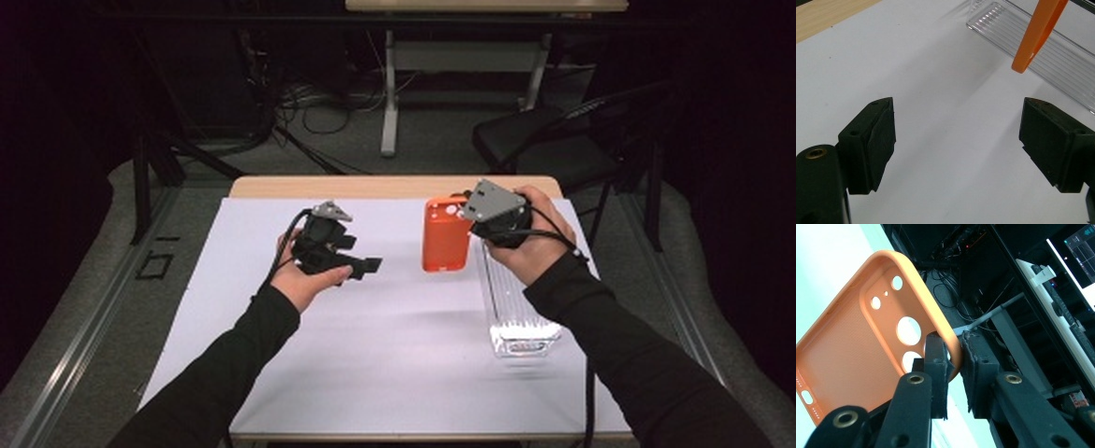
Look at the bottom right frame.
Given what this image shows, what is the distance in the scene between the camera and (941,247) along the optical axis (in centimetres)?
174.9

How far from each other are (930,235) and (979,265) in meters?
0.54

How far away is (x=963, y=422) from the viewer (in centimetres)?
40.8

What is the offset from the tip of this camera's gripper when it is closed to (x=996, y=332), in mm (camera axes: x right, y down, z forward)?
(467, -46, 1797)

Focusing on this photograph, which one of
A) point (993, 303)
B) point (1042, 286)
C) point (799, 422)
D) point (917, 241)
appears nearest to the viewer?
point (799, 422)

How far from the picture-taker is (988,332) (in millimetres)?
1979

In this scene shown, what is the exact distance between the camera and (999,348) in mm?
2055

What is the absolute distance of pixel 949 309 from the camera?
5.954 feet

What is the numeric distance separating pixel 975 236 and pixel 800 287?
6.074 ft

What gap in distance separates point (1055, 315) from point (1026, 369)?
66.0cm

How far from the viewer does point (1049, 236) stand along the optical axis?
4.418 feet

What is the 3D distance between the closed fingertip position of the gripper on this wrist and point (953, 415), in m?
0.32

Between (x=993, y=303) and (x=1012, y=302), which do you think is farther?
(x=993, y=303)

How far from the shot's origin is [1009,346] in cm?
167.2

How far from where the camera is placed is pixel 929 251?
167.3cm

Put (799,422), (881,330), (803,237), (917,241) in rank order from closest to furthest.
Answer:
1. (881,330)
2. (799,422)
3. (803,237)
4. (917,241)

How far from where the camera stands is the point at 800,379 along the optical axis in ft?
0.52

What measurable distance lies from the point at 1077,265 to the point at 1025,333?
65.3 centimetres

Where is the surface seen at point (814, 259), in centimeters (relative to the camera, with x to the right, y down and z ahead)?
(-22.8, -13.3, 34.0)

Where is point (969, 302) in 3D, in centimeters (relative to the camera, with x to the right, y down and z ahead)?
(24.4, -35.2, 211.1)

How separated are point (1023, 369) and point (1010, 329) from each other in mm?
344

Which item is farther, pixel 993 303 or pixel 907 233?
pixel 993 303

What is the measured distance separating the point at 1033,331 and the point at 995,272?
2.018 ft

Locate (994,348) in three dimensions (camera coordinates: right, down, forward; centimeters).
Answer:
(46.9, 12.1, 197.6)

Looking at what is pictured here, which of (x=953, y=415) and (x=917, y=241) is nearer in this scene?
(x=953, y=415)

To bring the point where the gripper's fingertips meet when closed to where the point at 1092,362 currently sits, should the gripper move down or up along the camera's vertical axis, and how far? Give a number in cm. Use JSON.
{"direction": "down", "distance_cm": 14.1}

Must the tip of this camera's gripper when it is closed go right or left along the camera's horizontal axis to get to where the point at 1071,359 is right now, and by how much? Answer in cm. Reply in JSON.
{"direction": "right", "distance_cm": 55.3}
